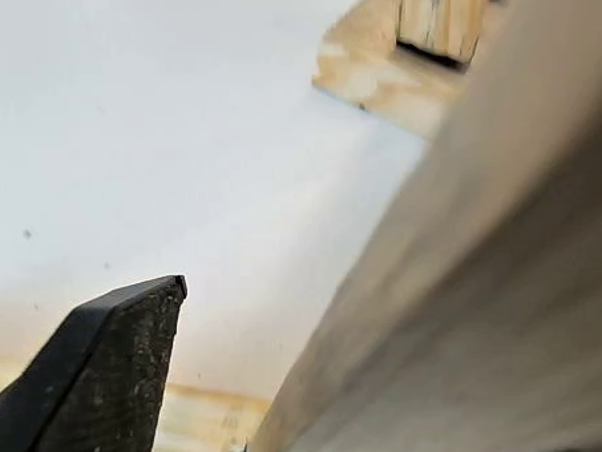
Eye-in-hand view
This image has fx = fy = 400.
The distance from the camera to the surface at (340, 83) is 20.5 centimetres.
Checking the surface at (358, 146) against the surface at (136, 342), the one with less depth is the surface at (136, 342).
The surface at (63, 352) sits 5.9 centimetres from the camera.
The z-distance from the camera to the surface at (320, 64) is 20.4 centimetres.
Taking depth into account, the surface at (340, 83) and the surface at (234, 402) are 15.8 centimetres apart.
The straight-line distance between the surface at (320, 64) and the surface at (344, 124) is 3.3 centimetres.
